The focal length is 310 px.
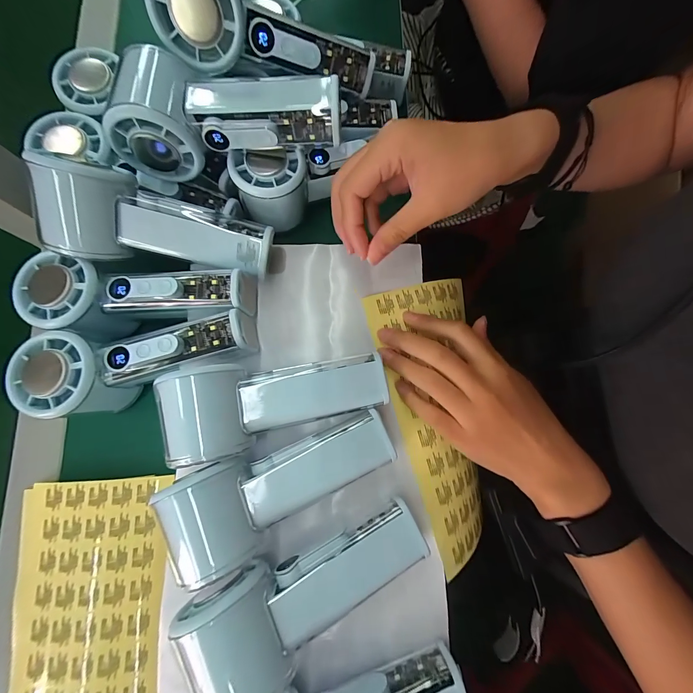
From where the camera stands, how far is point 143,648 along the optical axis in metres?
0.221

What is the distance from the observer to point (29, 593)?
8.91 inches

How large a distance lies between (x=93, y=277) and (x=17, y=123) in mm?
685

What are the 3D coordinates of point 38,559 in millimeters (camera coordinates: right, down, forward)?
(-228, 157, 229)

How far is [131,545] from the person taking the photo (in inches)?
9.07

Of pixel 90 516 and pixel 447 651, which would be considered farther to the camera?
pixel 90 516

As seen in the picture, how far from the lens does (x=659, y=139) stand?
244 mm

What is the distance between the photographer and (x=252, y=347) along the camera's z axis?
0.829 ft

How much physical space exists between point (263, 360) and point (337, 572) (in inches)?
6.11

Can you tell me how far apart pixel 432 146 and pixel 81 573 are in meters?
0.376

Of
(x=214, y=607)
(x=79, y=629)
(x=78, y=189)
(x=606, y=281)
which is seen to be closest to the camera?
(x=214, y=607)

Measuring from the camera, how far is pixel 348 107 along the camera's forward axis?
0.867 feet

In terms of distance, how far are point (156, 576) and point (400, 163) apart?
33.5 cm

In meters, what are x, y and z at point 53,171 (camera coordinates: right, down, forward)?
(-0.174, -0.104, 0.185)

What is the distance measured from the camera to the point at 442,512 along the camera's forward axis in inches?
9.15

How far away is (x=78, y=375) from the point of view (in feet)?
0.677

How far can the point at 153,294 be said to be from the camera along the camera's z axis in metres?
0.220

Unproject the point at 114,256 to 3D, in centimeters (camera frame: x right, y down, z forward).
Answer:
(-16.7, -6.4, 22.2)

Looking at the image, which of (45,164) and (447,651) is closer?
(45,164)

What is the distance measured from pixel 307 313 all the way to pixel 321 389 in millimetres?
73

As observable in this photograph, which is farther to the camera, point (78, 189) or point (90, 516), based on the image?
point (90, 516)

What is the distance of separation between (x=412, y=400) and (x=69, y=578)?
0.916ft

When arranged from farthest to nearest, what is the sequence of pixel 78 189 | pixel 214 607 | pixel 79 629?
pixel 79 629 → pixel 78 189 → pixel 214 607
